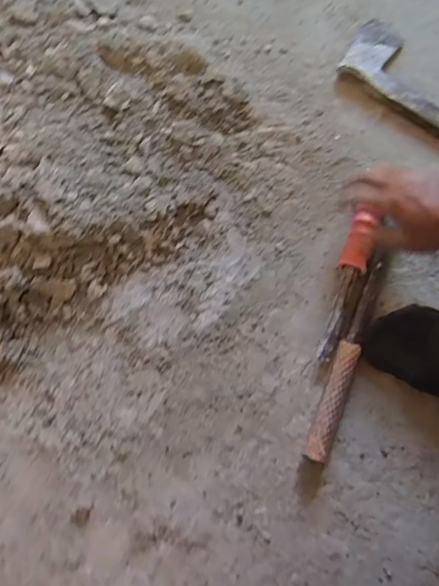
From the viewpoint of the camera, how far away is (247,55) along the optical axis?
2.202 ft

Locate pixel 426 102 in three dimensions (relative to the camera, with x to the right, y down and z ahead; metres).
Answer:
(0.287, -0.263, 0.647)

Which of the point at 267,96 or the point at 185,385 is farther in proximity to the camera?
the point at 267,96

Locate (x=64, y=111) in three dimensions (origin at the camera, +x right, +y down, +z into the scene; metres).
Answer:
(-0.203, -0.237, 0.609)

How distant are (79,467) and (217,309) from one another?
22.2cm

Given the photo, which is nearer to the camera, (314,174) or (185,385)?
(185,385)

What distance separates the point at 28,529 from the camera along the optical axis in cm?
53.9

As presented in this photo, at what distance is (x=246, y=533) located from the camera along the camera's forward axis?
549mm

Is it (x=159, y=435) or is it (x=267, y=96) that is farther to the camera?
(x=267, y=96)

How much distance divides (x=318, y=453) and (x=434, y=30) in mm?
622

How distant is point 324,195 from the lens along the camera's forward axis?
62.9 cm

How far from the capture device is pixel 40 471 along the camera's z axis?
54.9cm

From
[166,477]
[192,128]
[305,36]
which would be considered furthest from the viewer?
[305,36]

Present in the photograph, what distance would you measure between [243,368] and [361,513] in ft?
0.62

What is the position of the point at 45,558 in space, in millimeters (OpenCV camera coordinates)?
(-174, 260, 536)

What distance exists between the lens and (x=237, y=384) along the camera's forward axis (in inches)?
22.65

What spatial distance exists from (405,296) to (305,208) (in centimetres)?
16.3

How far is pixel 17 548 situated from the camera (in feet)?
1.76

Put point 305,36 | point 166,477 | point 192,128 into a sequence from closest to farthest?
point 166,477
point 192,128
point 305,36

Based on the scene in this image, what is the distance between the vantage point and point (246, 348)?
583 millimetres

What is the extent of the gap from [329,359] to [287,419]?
8.1 cm

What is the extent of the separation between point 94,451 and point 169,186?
31.0 centimetres

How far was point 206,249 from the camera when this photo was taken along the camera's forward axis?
60.7 centimetres
